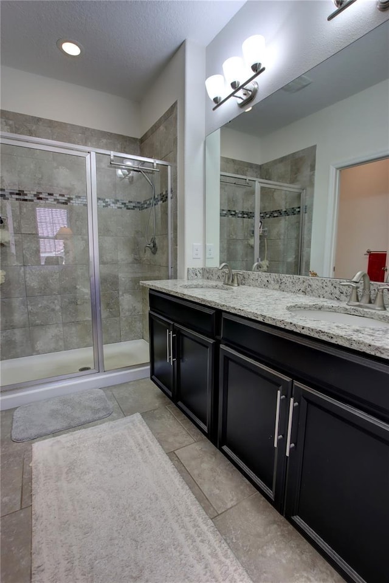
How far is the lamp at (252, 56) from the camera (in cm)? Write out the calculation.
Opposite edges: (254, 35), (254, 72)
Actual size ~ 23.5 cm
Apparent size = 72 - 35 = 37 px
Focal length ~ 270 px
Depth = focal length * actual size / apparent size = 270 * 23.5 / 37 = 171.5 cm
